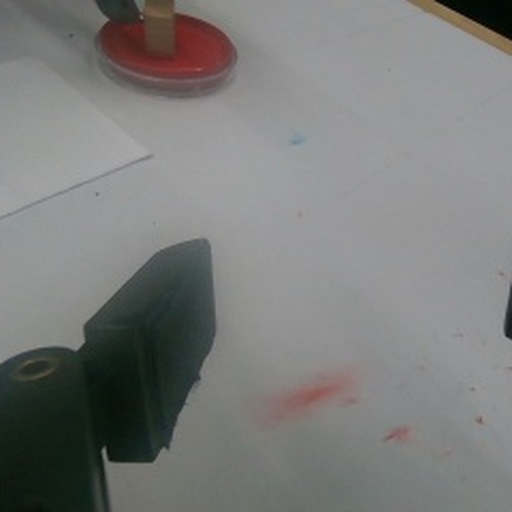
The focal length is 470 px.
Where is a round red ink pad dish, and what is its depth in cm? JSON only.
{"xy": [186, 73], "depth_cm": 25.7}
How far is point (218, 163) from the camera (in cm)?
23.3
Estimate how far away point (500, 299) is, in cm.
21.3
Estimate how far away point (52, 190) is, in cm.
19.9
